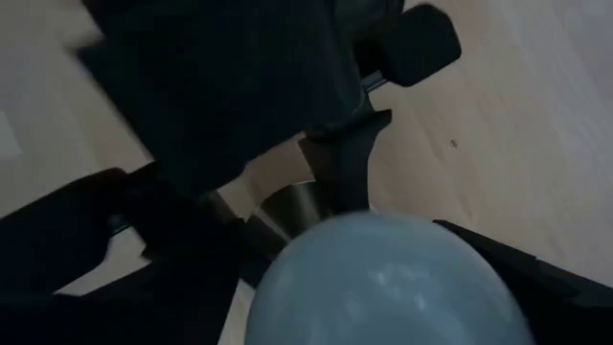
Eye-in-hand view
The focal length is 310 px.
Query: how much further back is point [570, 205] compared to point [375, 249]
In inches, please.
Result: around 5.9 inches
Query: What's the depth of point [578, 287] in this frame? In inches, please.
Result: around 2.4 inches
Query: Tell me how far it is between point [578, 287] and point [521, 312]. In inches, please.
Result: around 0.5 inches
